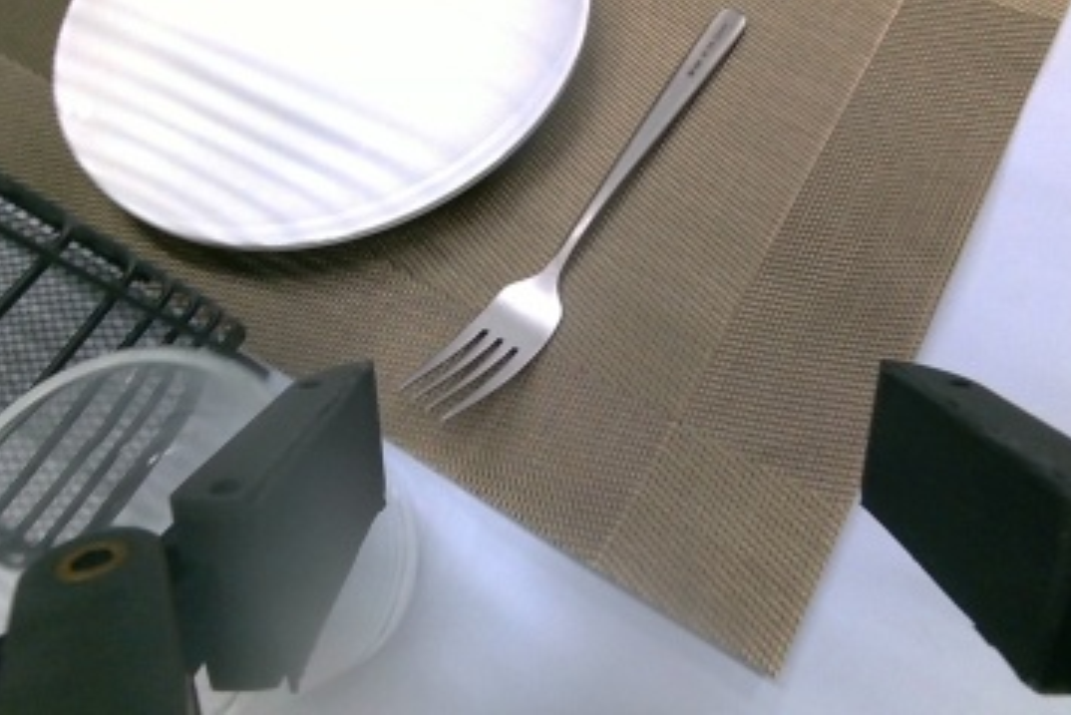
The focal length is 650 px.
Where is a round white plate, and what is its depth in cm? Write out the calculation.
Position in the image: (276, 124)
Endpoints: (61, 122), (536, 122)
Size in the image = 536 − 61 = 475 px
Physical size ≈ 17.1 cm
Depth = focal length × physical size ÷ size in the image = 650 × 17.1 ÷ 475 = 23.4 cm
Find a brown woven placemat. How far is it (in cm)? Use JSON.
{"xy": [665, 450], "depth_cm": 19.4}
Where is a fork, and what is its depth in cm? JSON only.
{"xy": [507, 336], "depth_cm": 20.8}
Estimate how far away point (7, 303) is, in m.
0.129
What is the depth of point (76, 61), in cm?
24.2
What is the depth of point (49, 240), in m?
0.126
